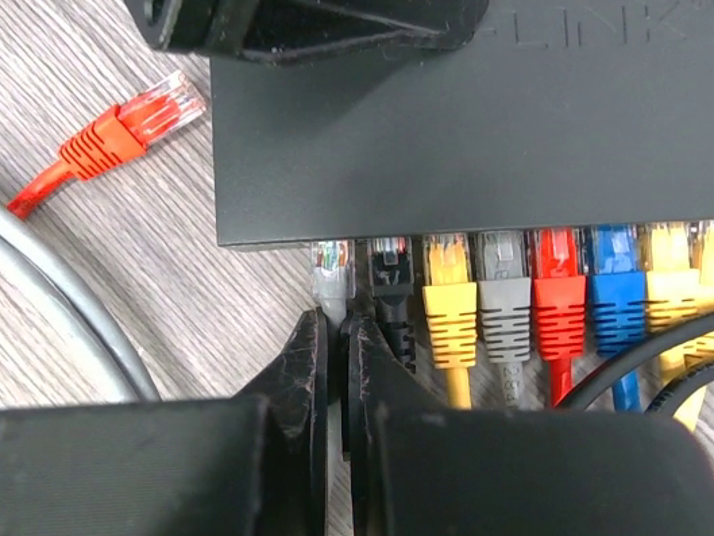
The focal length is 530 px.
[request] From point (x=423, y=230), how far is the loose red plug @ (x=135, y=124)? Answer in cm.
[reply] 8.4
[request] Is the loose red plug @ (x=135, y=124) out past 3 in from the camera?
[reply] yes
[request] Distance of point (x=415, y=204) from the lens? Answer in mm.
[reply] 126
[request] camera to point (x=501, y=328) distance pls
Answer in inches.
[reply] 5.2
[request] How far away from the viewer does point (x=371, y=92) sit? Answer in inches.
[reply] 5.0
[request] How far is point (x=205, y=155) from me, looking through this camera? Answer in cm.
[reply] 15.3
